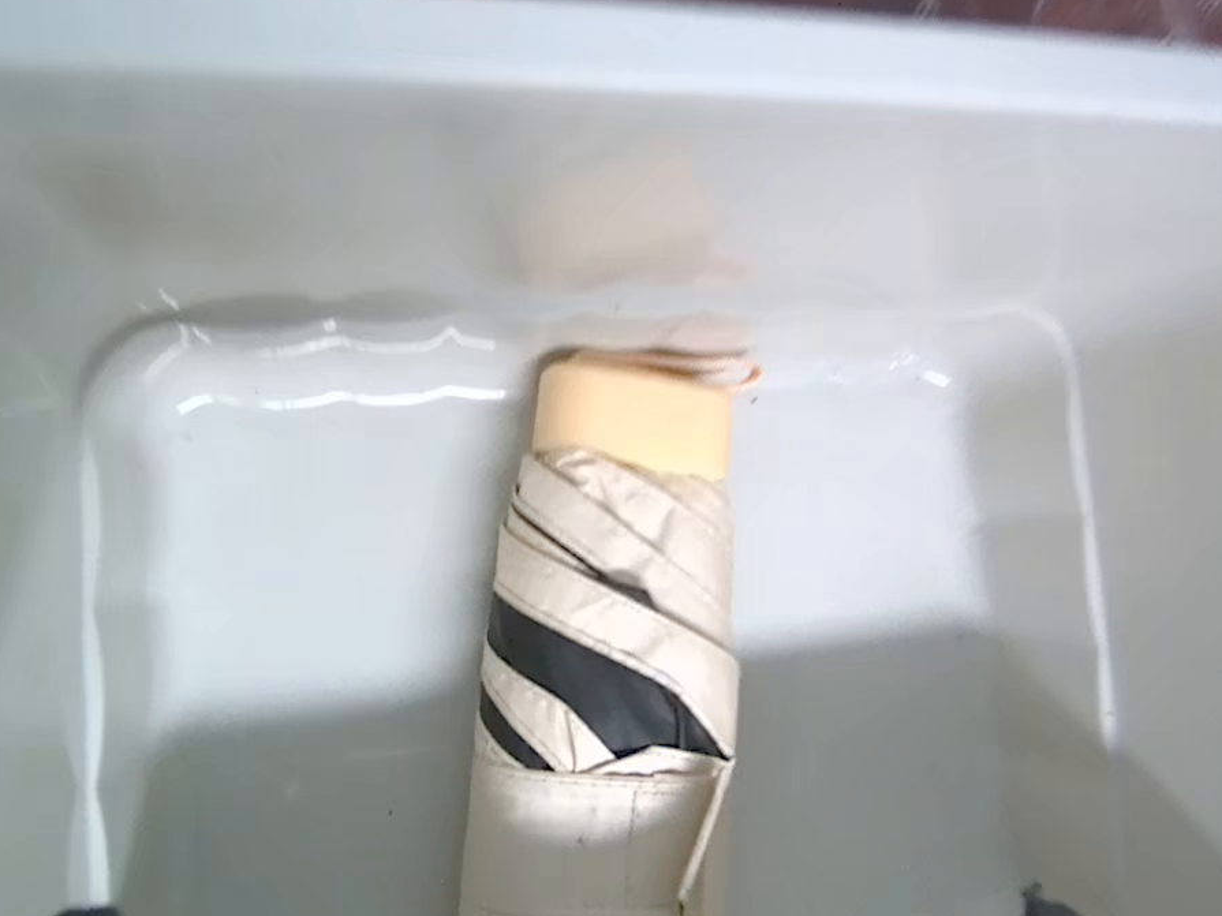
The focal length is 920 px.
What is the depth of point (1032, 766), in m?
0.272
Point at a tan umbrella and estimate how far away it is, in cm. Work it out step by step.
Pixel: (602, 744)
Endpoints: (479, 700), (734, 725)
Apparent size = sqrt((734 - 479)**2 + (725 - 700)**2) = 256 px
Actual size ~ 6.4 cm
Depth = focal length * actual size / apparent size = 920 * 6.4 / 256 = 23.0 cm
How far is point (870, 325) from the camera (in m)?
0.262
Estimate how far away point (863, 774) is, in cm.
27.3
